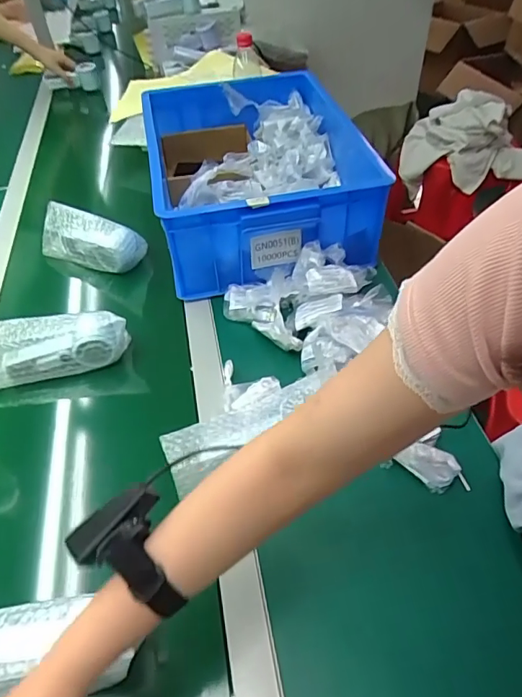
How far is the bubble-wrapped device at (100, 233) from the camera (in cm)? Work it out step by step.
Endpoints: (43, 224), (146, 254)
Actual size ≈ 18.8 cm
Size in pixels = sqrt((146 - 43)^2 + (254 - 224)^2) = 107 px
Focal length ≈ 490 px
Depth = focal length * actual size / size in pixels = 490 * 18.8 / 107 = 86.1 cm
